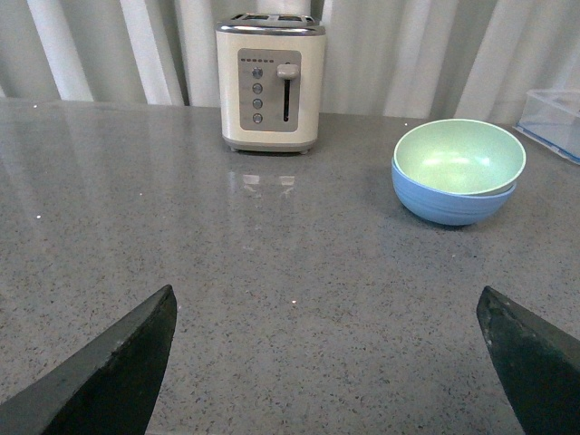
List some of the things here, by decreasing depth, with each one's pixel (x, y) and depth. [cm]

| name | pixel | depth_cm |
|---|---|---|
| white curtain | [431, 59] | 70.3 |
| clear plastic container | [551, 119] | 63.8 |
| cream toaster | [270, 66] | 47.8 |
| green bowl | [455, 156] | 45.3 |
| blue bowl | [430, 204] | 37.3 |

